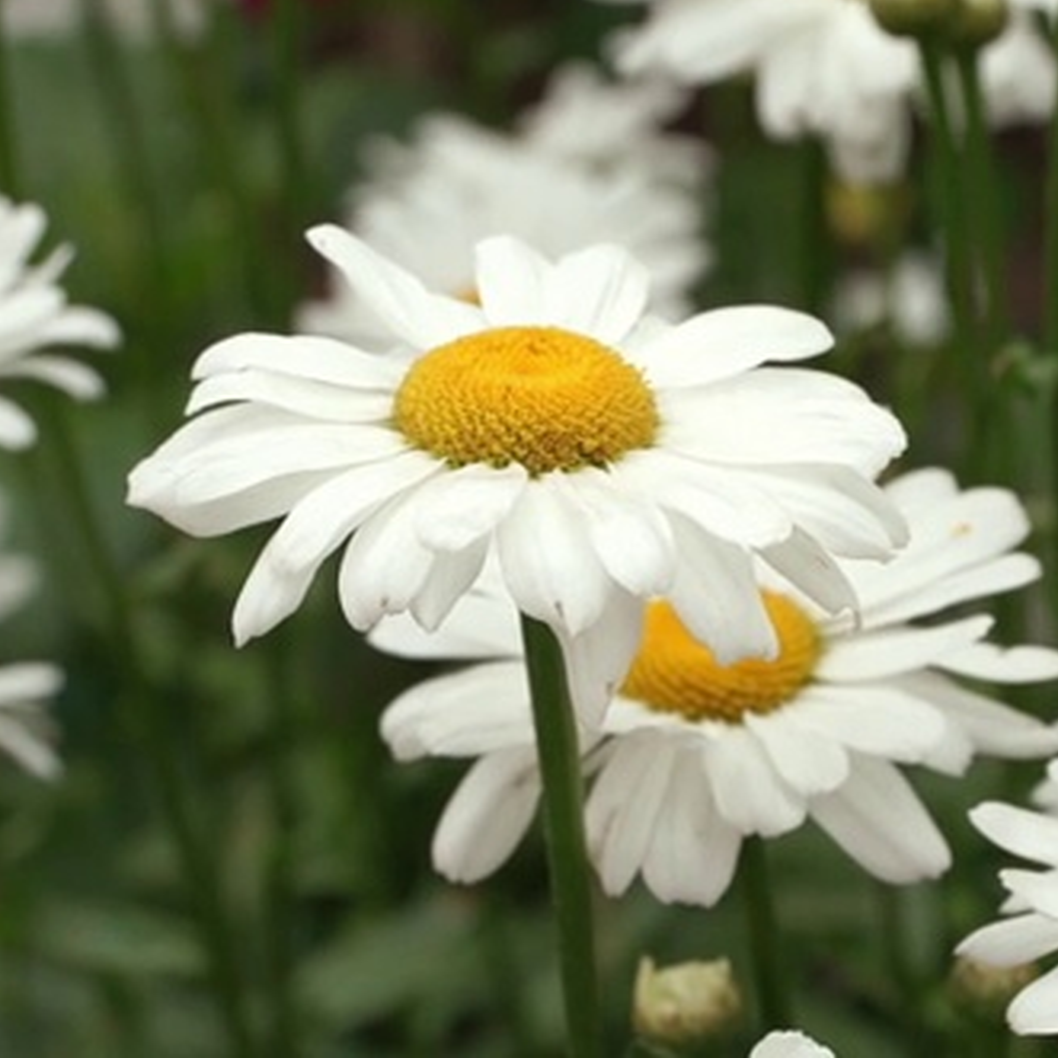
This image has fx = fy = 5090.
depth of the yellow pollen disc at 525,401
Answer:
50.1 cm
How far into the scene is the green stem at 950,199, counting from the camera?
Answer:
60.0 cm
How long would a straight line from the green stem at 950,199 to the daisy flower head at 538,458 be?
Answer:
11.6 cm
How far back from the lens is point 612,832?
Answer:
53.0 cm
